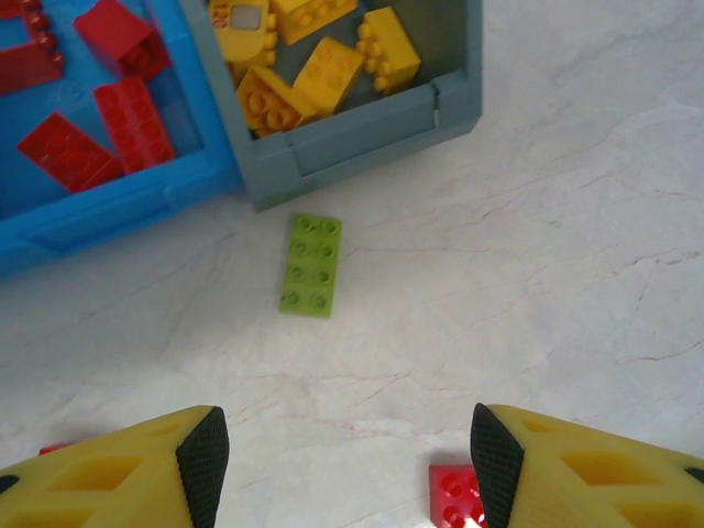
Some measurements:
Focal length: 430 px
Input: Teleop here, how wide is the lime-green two-by-four lego so I can set the jaws, in cm?
Output: 3 cm
Input: Longest side of the lime-green two-by-four lego — how long, in cm?
Output: 6 cm
Input: Taking depth into account, what's the distance between the lime-green two-by-four lego at (310, 265) and the grey bin at (363, 132), in cm?
Output: 9 cm
